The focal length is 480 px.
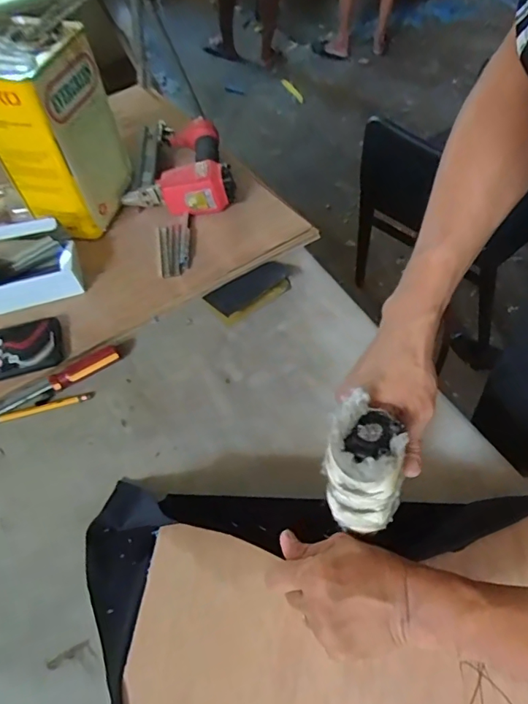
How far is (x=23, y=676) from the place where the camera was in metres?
0.455

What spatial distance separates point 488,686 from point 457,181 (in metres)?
0.407

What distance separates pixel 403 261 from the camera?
187.6 cm

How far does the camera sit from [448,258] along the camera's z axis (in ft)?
1.281

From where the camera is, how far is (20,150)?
26.98 inches

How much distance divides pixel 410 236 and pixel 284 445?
48.21 inches

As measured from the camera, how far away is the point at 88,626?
47.3 centimetres

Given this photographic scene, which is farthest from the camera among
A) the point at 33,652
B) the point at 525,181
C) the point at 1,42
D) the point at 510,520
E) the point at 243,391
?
the point at 1,42

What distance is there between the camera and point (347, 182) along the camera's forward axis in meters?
2.046

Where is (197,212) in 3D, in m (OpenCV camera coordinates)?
(-0.097, -0.216, 0.788)

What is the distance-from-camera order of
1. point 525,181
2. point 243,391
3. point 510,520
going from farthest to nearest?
point 243,391 → point 510,520 → point 525,181

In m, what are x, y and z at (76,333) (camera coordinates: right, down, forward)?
(-0.237, -0.022, 0.665)

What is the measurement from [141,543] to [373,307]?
143.7 centimetres

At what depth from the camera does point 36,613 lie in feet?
1.597

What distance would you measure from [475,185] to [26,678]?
23.02 inches

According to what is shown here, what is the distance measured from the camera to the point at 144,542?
0.511m

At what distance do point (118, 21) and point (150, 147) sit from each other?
1.198 metres

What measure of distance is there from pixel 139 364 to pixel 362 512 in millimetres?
390

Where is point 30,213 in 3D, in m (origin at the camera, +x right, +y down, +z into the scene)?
(-0.350, -0.210, 0.808)

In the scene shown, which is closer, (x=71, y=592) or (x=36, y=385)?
(x=71, y=592)

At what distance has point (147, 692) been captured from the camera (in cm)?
38.9

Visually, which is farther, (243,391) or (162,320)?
(162,320)
